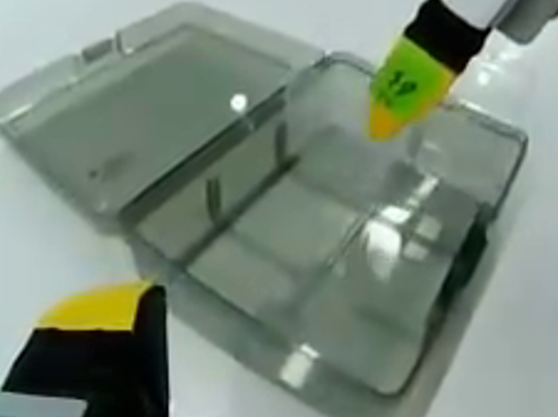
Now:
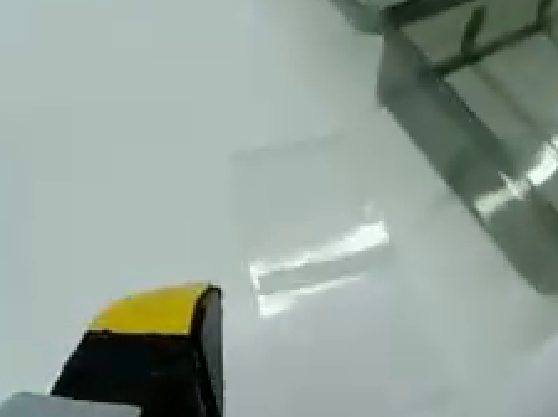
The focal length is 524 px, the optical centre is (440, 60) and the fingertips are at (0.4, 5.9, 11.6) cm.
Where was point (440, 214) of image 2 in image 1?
[243, 391]
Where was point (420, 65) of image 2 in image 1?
[164, 260]
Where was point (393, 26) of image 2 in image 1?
[128, 228]
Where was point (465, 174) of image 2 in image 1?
[248, 351]
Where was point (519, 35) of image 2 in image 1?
[266, 185]
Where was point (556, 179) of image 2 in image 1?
[339, 322]
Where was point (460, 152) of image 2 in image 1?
[234, 332]
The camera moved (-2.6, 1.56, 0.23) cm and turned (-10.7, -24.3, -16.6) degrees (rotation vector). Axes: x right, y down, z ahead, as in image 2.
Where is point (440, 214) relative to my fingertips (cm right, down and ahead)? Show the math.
Same point in image 1: (243, 391)
Lens distortion: too large to triangulate
Depth ≈ 19.3 cm
Right of the camera ≈ 0.0 cm
Down from the camera ≈ 5.9 cm
Offset = (right, down, depth) − fingertips = (0.0, 5.9, 19.3) − (0.4, 5.9, 11.6) = (-0.4, 0.0, 7.7) cm
Between the fingers? no
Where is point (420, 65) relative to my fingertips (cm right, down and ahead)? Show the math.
Same point in image 1: (164, 260)
Lens distortion: too large to triangulate
Depth ≈ 17.9 cm
Right of the camera = (x − centre x) × depth ÷ focal length = (420 − 440) × 17.9 ÷ 524 = -0.7 cm
Down from the camera = (y − centre y) × depth ÷ focal length = (65 − 60) × 17.9 ÷ 524 = 0.2 cm
Offset = (right, down, depth) − fingertips = (-0.7, 0.2, 17.9) − (0.4, 5.9, 11.6) = (-1.1, -5.7, 6.3) cm
Between the fingers? no
